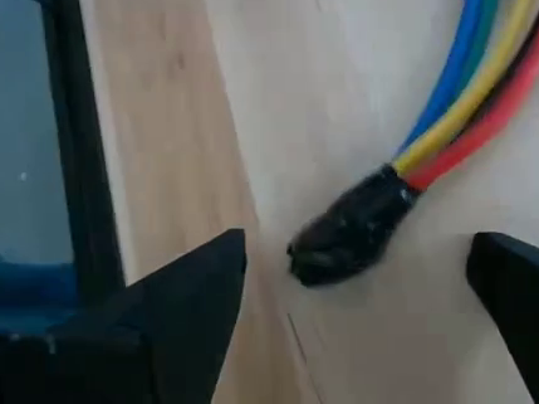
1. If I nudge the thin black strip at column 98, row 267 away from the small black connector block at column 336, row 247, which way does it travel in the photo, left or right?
left
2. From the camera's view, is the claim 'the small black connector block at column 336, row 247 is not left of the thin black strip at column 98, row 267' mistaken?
no
